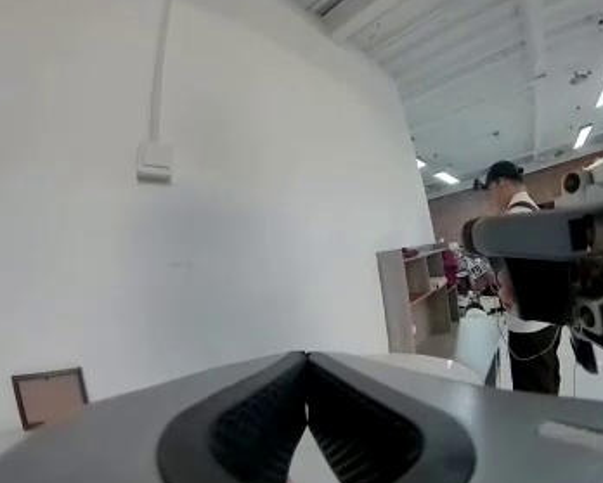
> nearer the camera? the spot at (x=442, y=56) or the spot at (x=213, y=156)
the spot at (x=213, y=156)
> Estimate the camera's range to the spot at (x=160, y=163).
60.3 centimetres
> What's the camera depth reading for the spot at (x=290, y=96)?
106.3 centimetres
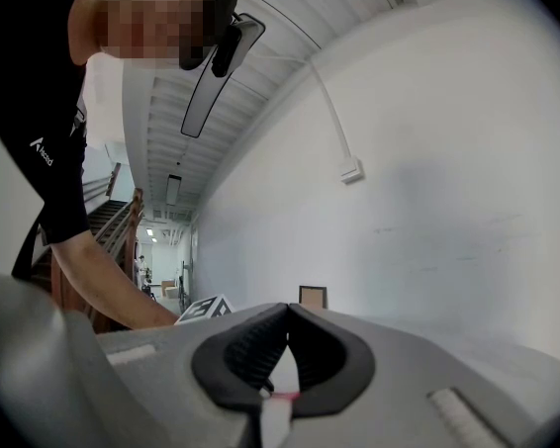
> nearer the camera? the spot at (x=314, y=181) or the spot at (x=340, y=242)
the spot at (x=340, y=242)
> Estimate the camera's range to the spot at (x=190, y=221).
398.3 centimetres
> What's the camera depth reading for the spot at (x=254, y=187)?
122.5 centimetres
